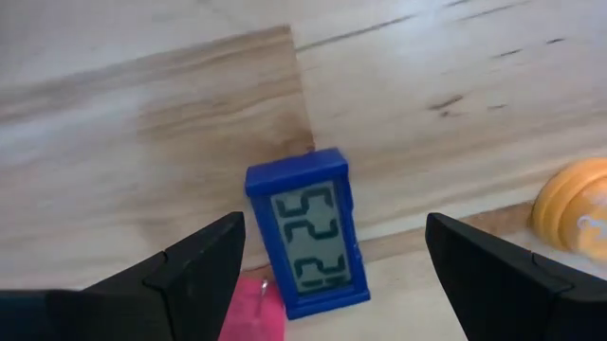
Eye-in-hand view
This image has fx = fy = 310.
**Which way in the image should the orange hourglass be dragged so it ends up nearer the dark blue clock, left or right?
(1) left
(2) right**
1

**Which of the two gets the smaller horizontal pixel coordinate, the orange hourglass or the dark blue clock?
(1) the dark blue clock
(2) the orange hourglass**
1

